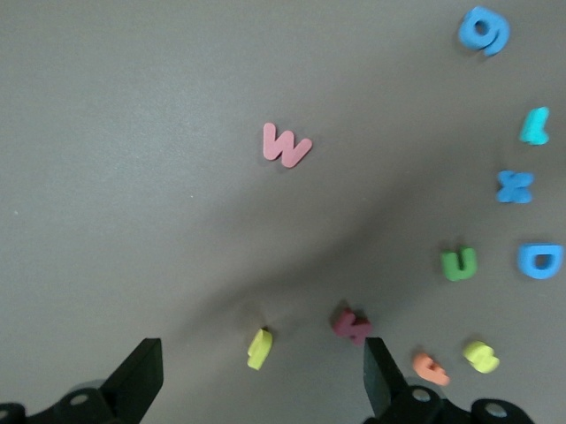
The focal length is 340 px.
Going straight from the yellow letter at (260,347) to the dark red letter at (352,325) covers 2.9 inches.
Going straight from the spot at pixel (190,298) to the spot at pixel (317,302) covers 3.8 inches.
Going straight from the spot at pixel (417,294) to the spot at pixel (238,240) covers 5.9 inches.
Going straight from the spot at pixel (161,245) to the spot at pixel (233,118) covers 4.1 inches.
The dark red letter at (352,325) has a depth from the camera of 10.5 inches.
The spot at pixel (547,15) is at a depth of 9.9 inches.
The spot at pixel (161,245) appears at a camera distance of 9.8 inches.
